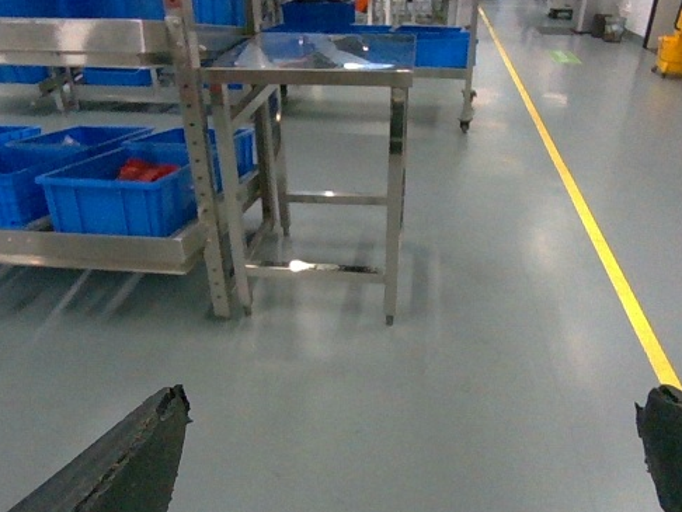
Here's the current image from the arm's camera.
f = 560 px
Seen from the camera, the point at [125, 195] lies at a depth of 1.51 meters.
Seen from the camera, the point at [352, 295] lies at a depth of 1.94 meters.
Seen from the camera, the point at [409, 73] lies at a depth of 1.38 meters.
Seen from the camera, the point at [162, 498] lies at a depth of 0.09 meters.
